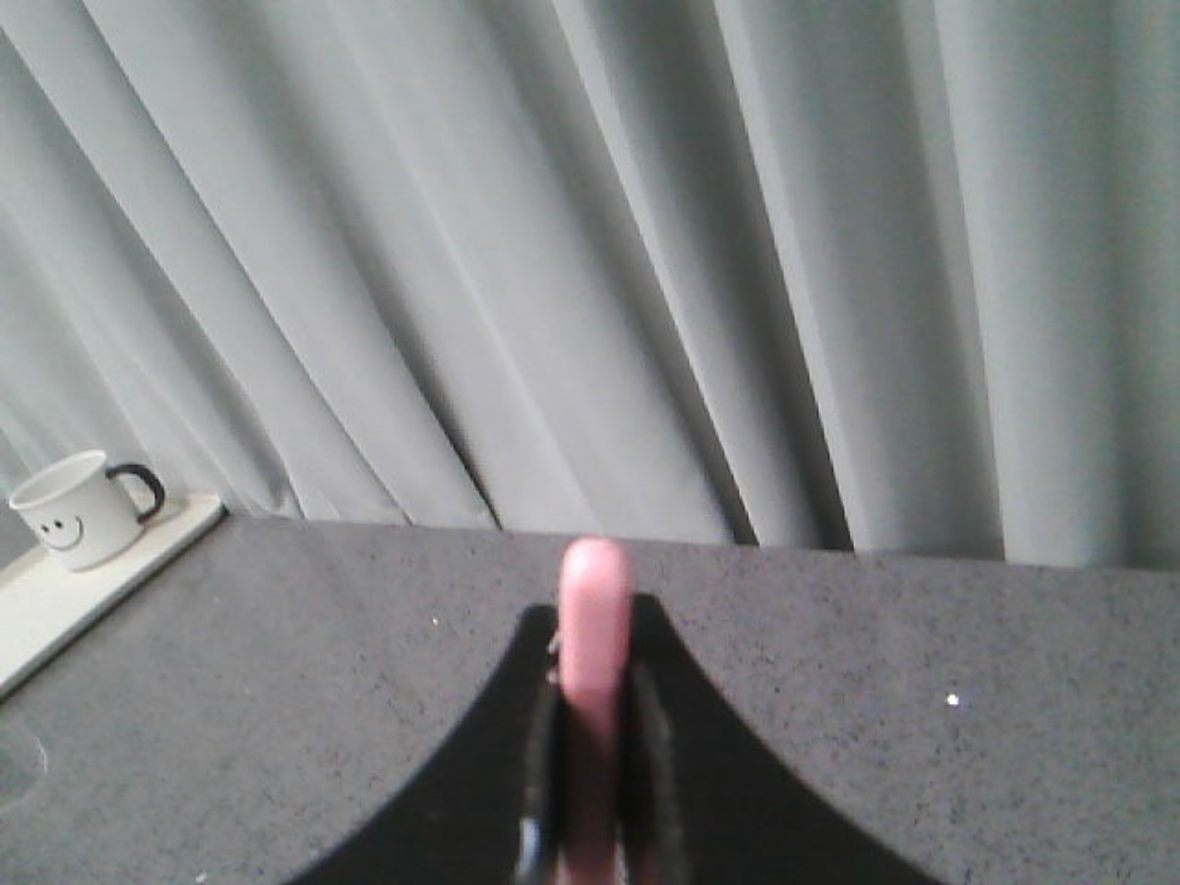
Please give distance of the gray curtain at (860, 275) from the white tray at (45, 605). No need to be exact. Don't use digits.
Eighty centimetres

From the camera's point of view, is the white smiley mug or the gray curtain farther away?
The white smiley mug

